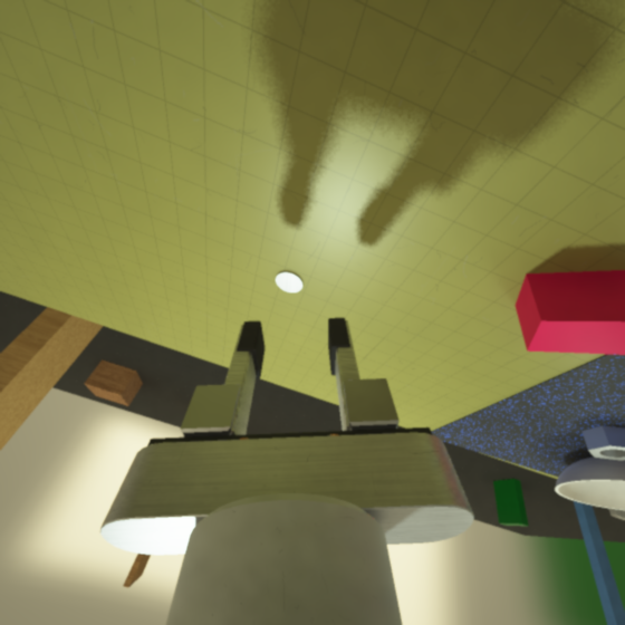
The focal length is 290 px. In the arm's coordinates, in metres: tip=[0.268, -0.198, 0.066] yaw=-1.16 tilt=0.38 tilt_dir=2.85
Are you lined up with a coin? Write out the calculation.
Coin: at (289, 281)
Where the gripper would land: (317, 265)
Offset right in the picture: about -0.022 m
Offset up in the picture: about -0.021 m
Picture right, in the arm's axes = (cos(yaw), sin(yaw)) = (cos(-1.16), sin(-1.16)) = (0.399, -0.917)
Picture up, in the arm's axes = (-sin(yaw), cos(yaw)) = (0.917, 0.399)
Move = offset right * picture right + offset up * picture up = -0.022 * (0.399, -0.917) + (-0.021) * (0.917, 0.399) = (-0.028, 0.012) m
Target = tip + move = (0.268, -0.198) + (-0.028, 0.012) = (0.240, -0.186) m
Distance to move = sqrt((-0.028)^2 + 0.012^2) = 0.030 m
Lined up (within 0.02 m)? 0.030 >= 0.02, so no
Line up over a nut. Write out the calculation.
Nut: at (606, 441)
Where the gripper would land: (317, 265)
Offset right in the picture: about 0.303 m
Offset up in the picture: about -0.168 m
Picture right, in the arm's axes = (cos(yaw), sin(yaw)) = (cos(-1.16), sin(-1.16)) = (0.399, -0.917)
Picture up, in the arm's axes = (-sin(yaw), cos(yaw)) = (0.917, 0.399)
Move = offset right * picture right + offset up * picture up = 0.303 * (0.399, -0.917) + (-0.168) * (0.917, 0.399) = (-0.033, -0.345) m
Target = tip + move = (0.268, -0.198) + (-0.033, -0.345) = (0.235, -0.543) m
Distance to move = sqrt((-0.033)^2 + (-0.345)^2) = 0.347 m
Already lined up (within 0.02 m)? 0.347 >= 0.02, so no
